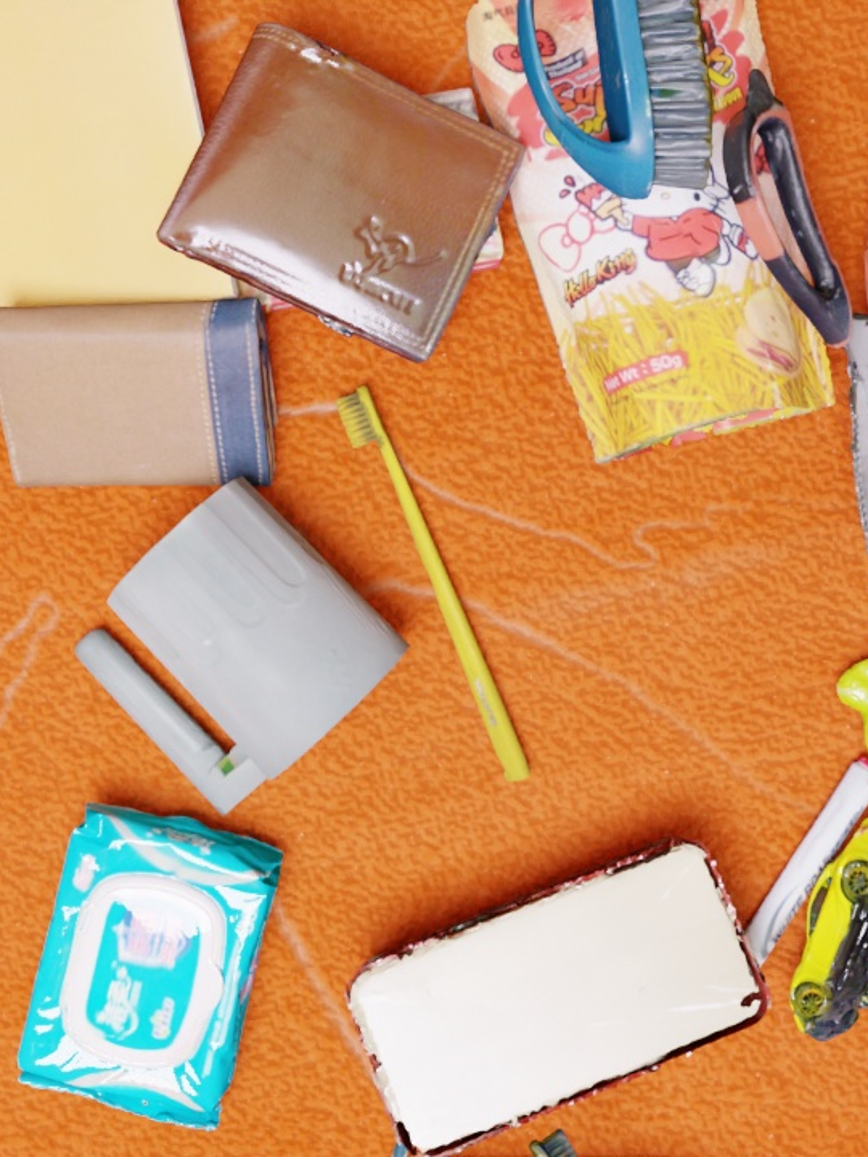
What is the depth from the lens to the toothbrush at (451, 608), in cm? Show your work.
Edge pixels: (349, 393), (521, 780)
Actual size across the line of sight: about 19.0 cm
Size in the image = sqrt((521 - 349)^2 + (780 - 393)^2) = 424 px
Focal length: about 1470 px
Distance from the camera = focal length * actual size / size in the image = 1470 * 19.0 / 424 = 65.9 cm
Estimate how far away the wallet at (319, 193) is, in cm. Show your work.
Edge pixels: (207, 128), (476, 256)
Actual size across the line of sight: about 12.2 cm
Size in the image = sqrt((476 - 207)^2 + (256 - 128)^2) = 298 px
Distance from the camera = focal length * actual size / size in the image = 1470 * 12.2 / 298 = 60.2 cm
